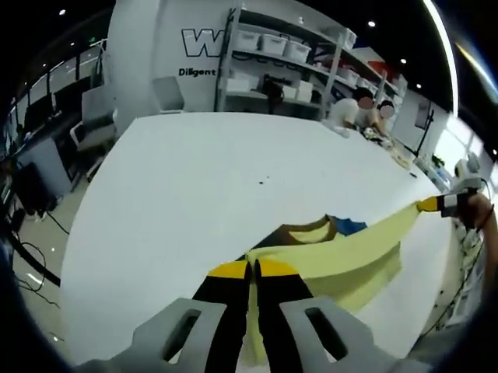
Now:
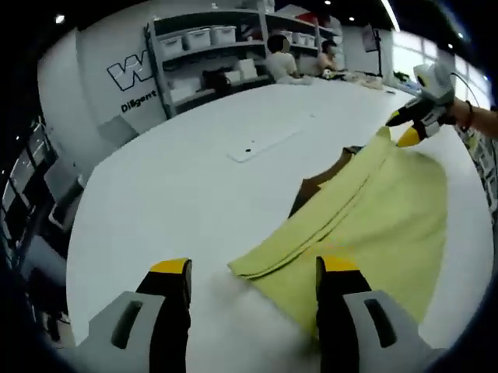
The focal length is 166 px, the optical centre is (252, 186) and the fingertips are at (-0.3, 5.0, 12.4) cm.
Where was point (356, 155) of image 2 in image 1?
[331, 223]
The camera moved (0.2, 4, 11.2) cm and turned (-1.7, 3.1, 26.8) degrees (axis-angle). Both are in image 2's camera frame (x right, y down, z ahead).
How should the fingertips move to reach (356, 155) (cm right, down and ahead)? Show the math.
Same point in image 1: (331, 223)
Lens distortion: too large to triangulate
Depth ~ 23.2 cm
Right of the camera ~ 17.2 cm
Down from the camera ~ -5.3 cm
Offset = (right, down, depth) - fingertips = (17.2, -5.3, 23.2) - (-0.3, 5.0, 12.4) = (17.5, -10.3, 10.8) cm
Between the fingers? no
